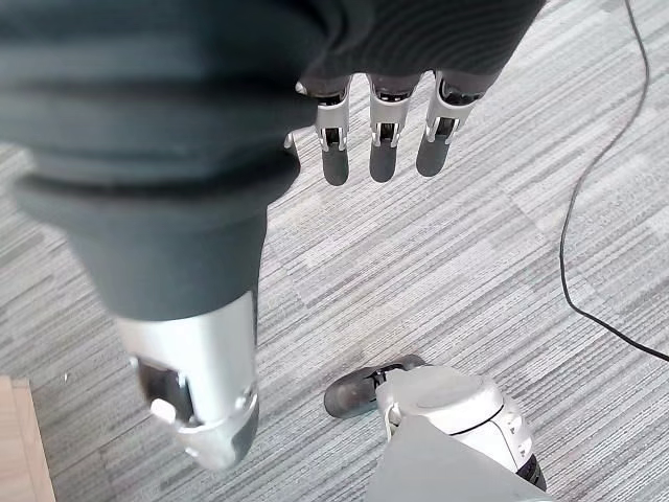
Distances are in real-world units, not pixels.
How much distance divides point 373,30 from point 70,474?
0.786 m

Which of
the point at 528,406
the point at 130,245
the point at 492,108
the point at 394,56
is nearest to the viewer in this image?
the point at 130,245

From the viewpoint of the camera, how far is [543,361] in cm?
53.9

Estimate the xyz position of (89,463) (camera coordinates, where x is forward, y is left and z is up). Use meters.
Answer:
(0.575, 0.399, -0.342)

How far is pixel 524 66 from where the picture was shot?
0.675m

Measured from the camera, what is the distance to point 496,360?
546mm

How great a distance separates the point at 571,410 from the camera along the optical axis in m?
0.540

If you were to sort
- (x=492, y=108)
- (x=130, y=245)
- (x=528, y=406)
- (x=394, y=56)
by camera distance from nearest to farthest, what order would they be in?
(x=130, y=245) → (x=394, y=56) → (x=528, y=406) → (x=492, y=108)

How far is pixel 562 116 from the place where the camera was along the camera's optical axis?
2.091 feet

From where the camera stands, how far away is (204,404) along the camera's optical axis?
0.077 meters

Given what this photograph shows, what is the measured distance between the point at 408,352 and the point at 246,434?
1.682ft

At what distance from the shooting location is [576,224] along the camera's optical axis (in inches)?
23.12

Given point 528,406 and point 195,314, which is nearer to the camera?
point 195,314

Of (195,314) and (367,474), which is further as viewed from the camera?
(367,474)

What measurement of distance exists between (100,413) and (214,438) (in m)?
0.662

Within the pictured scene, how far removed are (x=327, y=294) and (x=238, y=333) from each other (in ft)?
1.736

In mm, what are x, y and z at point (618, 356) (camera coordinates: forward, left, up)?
(535, -485, -144)

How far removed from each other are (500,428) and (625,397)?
480 millimetres

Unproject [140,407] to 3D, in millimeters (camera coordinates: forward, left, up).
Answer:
(589, 316, -249)

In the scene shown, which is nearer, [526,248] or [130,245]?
[130,245]

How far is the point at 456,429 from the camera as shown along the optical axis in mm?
241

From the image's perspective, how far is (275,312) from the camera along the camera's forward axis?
0.606 metres

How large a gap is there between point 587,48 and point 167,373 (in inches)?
37.67
